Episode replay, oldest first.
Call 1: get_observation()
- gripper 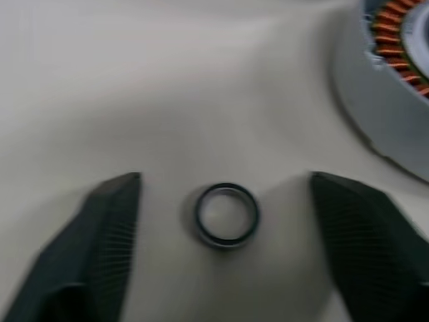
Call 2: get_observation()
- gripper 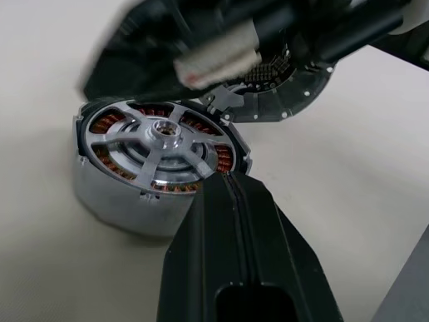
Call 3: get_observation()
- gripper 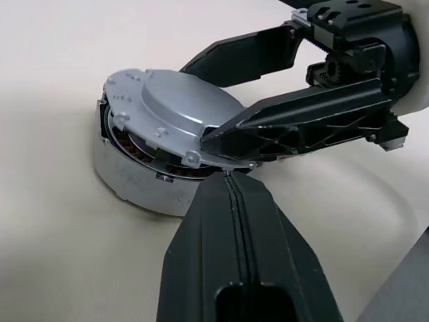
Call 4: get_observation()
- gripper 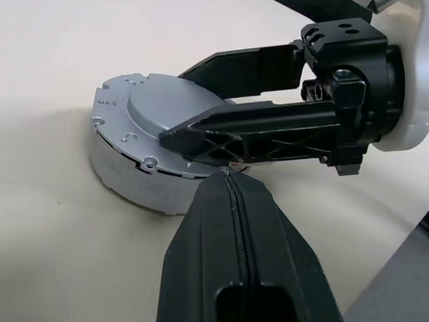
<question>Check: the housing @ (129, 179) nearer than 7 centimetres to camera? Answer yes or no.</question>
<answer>no</answer>
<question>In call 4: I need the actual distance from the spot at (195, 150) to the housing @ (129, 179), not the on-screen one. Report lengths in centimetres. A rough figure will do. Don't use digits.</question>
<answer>four centimetres</answer>
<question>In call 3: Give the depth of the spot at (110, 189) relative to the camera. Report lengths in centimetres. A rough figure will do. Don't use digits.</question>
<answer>sixteen centimetres</answer>
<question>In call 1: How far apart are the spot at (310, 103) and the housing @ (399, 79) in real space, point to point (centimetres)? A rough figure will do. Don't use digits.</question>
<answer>three centimetres</answer>
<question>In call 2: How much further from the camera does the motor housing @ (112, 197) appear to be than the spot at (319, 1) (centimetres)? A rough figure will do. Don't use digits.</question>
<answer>four centimetres</answer>
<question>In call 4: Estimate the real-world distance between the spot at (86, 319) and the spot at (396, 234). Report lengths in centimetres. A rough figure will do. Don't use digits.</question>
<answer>nineteen centimetres</answer>
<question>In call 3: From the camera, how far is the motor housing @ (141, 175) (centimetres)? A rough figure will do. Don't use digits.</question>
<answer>fifteen centimetres</answer>
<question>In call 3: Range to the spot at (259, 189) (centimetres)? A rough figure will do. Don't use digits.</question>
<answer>eight centimetres</answer>
